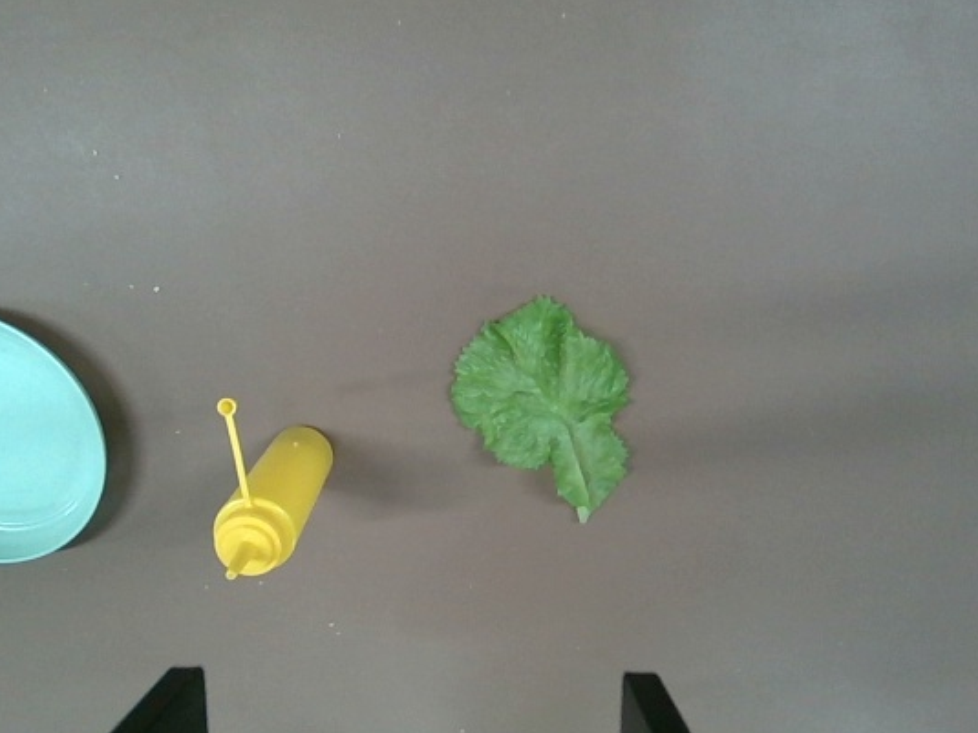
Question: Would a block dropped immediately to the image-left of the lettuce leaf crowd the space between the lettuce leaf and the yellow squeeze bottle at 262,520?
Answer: yes

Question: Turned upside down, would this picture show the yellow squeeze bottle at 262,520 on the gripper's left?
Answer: no

